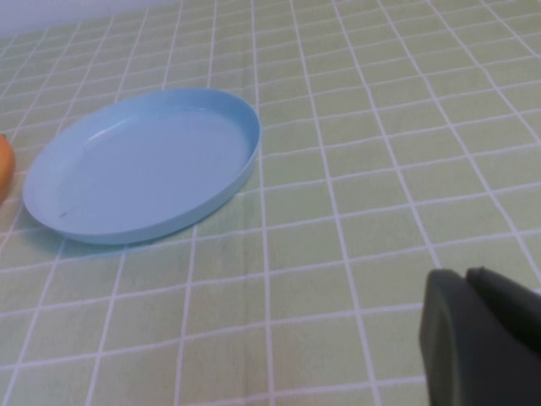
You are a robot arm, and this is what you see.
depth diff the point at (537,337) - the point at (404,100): -13.3 inches
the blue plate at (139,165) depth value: 15.9 inches
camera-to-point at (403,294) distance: 11.0 inches
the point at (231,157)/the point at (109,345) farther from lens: the point at (231,157)
